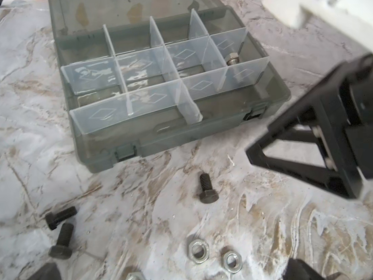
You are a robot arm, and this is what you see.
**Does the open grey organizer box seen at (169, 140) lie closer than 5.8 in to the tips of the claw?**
no

